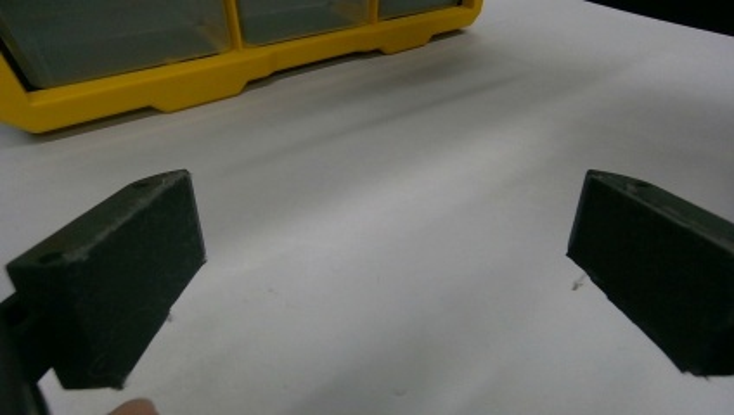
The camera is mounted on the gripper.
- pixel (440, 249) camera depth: 7.1in.
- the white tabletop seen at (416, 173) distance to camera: 8.7in.
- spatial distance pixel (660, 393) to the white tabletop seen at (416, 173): 5.7in.
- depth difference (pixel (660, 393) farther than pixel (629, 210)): 2.7in.
